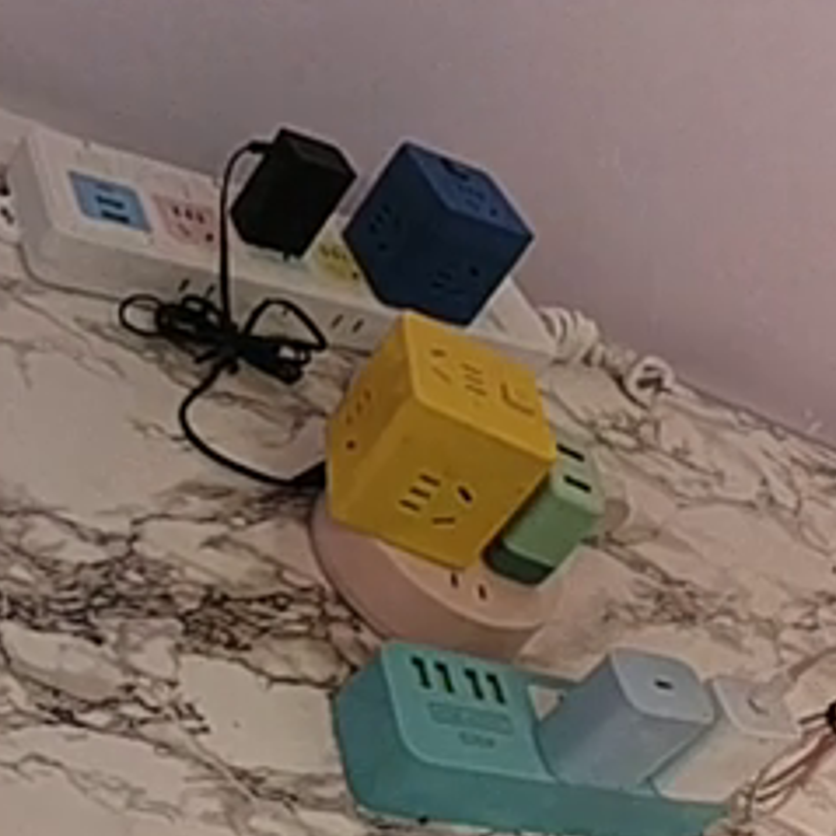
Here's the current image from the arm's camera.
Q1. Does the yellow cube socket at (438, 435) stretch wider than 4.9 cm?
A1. yes

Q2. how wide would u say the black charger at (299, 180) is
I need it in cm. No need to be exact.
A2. 4

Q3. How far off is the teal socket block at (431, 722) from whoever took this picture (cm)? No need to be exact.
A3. 36

